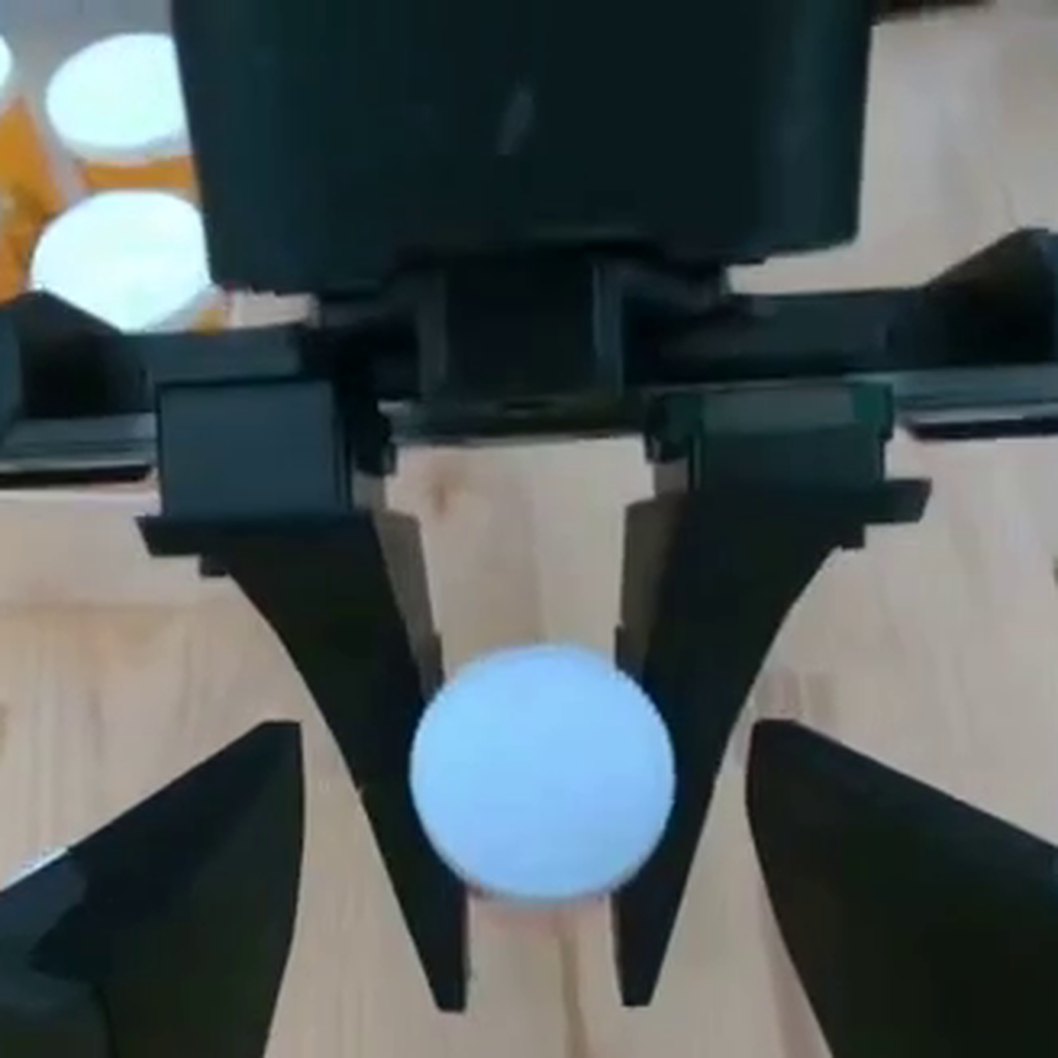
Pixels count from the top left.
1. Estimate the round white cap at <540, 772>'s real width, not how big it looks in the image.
2.3 centimeters.
